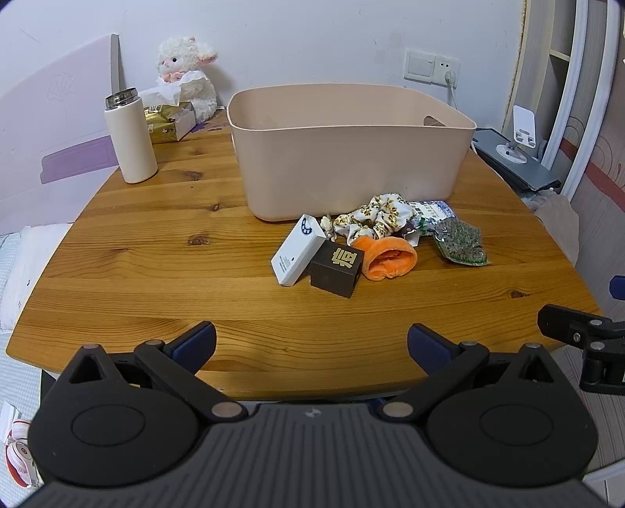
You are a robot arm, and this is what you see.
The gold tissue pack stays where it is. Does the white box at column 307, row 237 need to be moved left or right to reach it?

left

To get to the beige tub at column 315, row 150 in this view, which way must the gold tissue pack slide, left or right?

right

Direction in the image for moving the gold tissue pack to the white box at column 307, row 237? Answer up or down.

down

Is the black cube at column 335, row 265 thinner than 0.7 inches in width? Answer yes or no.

No.

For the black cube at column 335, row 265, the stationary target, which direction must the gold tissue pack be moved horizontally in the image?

right

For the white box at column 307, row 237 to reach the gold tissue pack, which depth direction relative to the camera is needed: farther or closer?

farther

